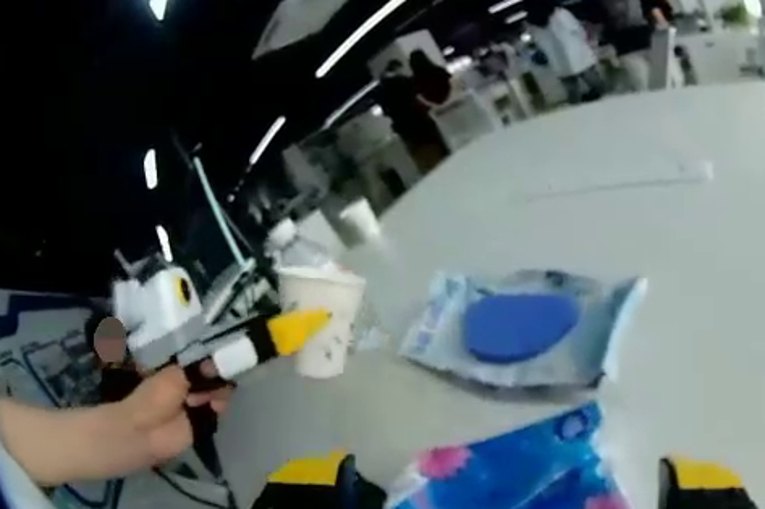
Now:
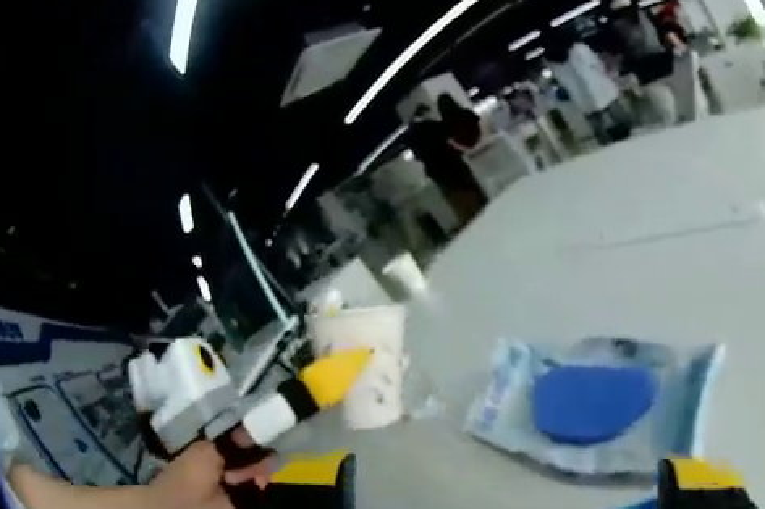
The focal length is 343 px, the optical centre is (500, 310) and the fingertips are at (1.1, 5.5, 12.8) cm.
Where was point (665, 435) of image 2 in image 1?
[582, 353]
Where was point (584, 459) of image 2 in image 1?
[505, 374]
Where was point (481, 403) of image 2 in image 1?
[416, 328]
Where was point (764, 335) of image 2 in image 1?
[689, 275]
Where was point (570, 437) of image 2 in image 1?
[494, 355]
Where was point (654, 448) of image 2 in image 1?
[570, 364]
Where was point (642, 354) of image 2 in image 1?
[569, 284]
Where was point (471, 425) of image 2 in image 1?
[406, 350]
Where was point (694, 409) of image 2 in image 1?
[611, 331]
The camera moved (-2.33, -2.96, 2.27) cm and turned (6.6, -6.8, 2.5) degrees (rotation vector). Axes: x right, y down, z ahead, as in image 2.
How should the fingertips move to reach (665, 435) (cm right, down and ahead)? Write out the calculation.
Match in image 1: (582, 353)
Lens distortion: too large to triangulate
Depth by eye ≈ 20.0 cm
Right of the camera ≈ 11.0 cm
Down from the camera ≈ 8.4 cm
Offset = (right, down, depth) − fingertips = (11.0, 8.4, 20.0) − (1.1, 5.5, 12.8) = (9.9, 2.9, 7.2) cm
Between the fingers? no
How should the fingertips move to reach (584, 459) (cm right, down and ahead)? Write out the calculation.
Match in image 1: (505, 374)
Lens distortion: too large to triangulate
Depth by eye ≈ 22.0 cm
Right of the camera ≈ 5.9 cm
Down from the camera ≈ 10.6 cm
Offset = (right, down, depth) − fingertips = (5.9, 10.6, 22.0) − (1.1, 5.5, 12.8) = (4.8, 5.1, 9.2) cm
Between the fingers? no
